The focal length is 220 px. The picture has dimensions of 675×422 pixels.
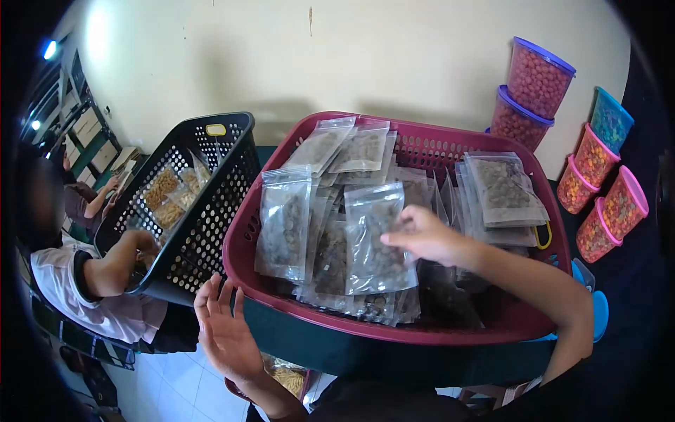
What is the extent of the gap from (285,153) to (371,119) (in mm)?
208

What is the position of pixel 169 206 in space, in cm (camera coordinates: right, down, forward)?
(-56.2, 0.7, 53.4)

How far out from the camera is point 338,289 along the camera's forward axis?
0.309 meters

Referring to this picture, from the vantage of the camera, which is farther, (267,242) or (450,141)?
(450,141)

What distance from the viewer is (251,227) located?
0.333 m

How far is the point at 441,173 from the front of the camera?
0.497 m

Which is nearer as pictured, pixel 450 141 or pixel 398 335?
pixel 398 335

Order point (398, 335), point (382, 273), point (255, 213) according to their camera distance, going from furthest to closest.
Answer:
point (255, 213) → point (382, 273) → point (398, 335)

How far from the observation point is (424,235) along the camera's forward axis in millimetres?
236

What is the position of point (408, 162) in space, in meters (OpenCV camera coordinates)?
(0.163, -0.105, 0.514)

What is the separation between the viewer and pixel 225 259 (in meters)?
0.267

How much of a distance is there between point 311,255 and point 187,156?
68.1 cm

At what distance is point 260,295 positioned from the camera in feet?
0.788

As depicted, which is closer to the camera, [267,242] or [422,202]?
[267,242]

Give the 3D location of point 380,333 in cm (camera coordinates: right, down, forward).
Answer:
(4.3, 14.8, 21.4)

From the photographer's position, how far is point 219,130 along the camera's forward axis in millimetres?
581

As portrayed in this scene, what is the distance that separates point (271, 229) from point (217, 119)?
0.498 meters

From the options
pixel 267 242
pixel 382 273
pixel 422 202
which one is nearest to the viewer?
pixel 382 273

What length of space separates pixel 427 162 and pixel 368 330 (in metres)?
0.417

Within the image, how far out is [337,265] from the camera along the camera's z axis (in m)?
0.326

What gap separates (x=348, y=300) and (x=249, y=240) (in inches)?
7.21

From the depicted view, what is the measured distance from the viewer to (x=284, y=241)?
301mm

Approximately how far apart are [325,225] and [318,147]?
0.144 m
